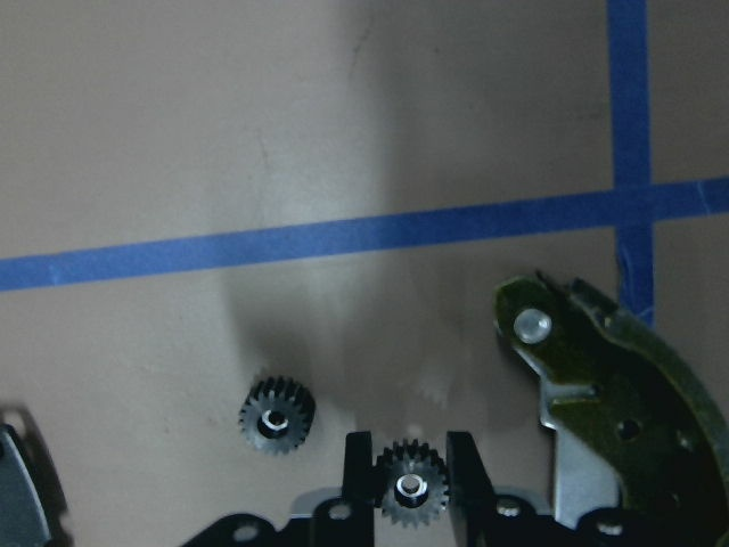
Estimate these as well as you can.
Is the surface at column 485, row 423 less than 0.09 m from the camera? No
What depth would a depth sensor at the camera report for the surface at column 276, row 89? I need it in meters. 0.146 m
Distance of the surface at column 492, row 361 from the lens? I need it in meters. 0.161 m
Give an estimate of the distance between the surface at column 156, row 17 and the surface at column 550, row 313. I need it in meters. 0.132 m
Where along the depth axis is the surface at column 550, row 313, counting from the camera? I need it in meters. 0.138 m
